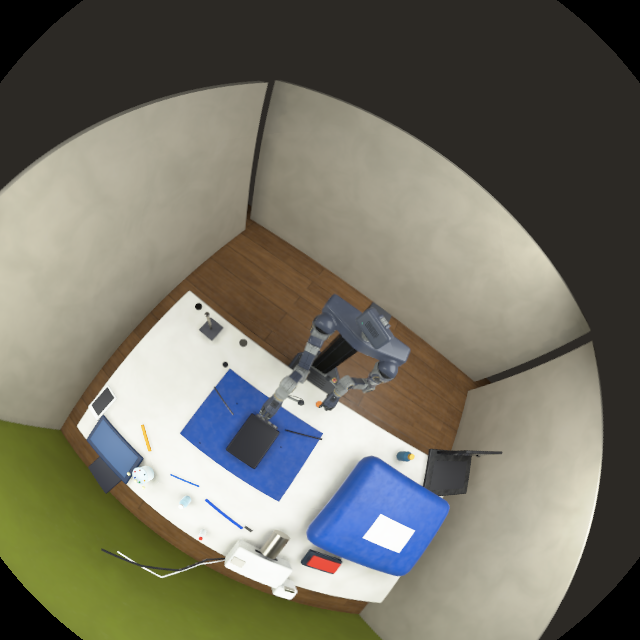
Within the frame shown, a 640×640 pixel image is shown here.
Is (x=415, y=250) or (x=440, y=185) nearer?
(x=440, y=185)

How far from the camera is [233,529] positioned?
3.378ft

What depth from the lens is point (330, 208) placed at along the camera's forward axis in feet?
7.756

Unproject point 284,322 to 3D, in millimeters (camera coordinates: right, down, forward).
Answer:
(-384, 27, 2580)

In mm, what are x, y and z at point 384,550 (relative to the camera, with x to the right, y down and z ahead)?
(424, 1514, 1016)

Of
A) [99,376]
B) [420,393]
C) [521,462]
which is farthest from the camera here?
[420,393]

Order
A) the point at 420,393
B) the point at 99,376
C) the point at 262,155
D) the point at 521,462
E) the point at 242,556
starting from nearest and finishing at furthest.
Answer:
the point at 242,556 → the point at 521,462 → the point at 99,376 → the point at 262,155 → the point at 420,393

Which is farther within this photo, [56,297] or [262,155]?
[262,155]

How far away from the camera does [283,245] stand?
3047mm

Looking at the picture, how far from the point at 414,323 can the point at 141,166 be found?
127.85 inches

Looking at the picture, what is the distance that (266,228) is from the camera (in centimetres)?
309.2

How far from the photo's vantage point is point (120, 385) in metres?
1.187

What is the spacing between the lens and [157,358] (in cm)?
136.0

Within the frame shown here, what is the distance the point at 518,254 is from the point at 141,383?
3.135 m

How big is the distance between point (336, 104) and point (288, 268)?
1952 millimetres

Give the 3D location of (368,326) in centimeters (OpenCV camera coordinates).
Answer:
(21.9, 2.9, 107.1)

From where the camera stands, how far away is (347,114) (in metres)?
1.497

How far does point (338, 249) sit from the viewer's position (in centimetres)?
274.1

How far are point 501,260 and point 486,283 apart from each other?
314 mm

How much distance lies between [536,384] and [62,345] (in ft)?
14.826

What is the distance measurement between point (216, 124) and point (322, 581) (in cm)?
349.5

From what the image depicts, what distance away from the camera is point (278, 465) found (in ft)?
4.290

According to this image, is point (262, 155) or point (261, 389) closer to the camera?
point (261, 389)
